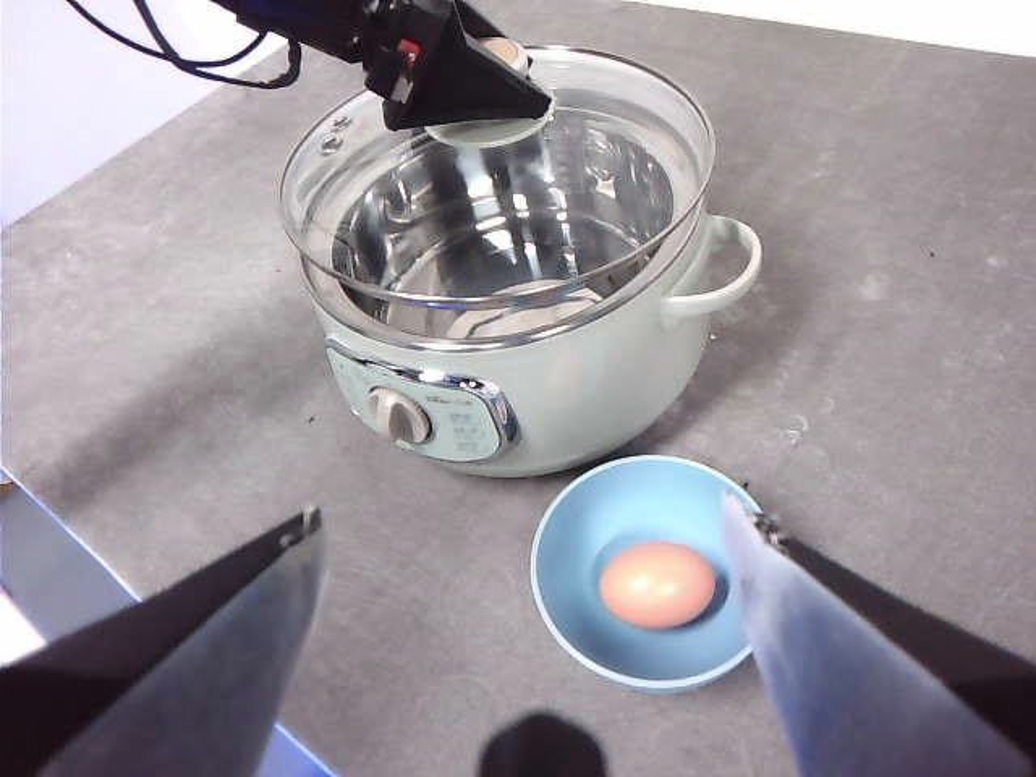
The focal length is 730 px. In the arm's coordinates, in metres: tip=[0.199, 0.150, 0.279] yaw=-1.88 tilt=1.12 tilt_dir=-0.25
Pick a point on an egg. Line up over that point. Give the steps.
Egg: at (659, 585)
Where the gripper would land: below the picture
Offset right in the picture ≈ 0.039 m
Offset up in the picture ≈ 0.103 m
Picture right, in the arm's axes = (cos(yaw), sin(yaw)) = (cos(-1.88), sin(-1.88)) = (-0.304, -0.953)
Picture up, in the arm's axes = (-sin(yaw), cos(yaw)) = (0.953, -0.304)
Move = offset right · picture right + offset up · picture up = 0.039 · (-0.304, -0.953) + 0.103 · (0.953, -0.304) = (0.086, -0.068) m
New position = tip + move = (0.199, 0.150) + (0.086, -0.068) = (0.285, 0.082) m
Distance to move = √(0.086² + (-0.068)²) = 0.110 m
Already lined up (within 0.02 m)? 0.110 ≥ 0.02, so no
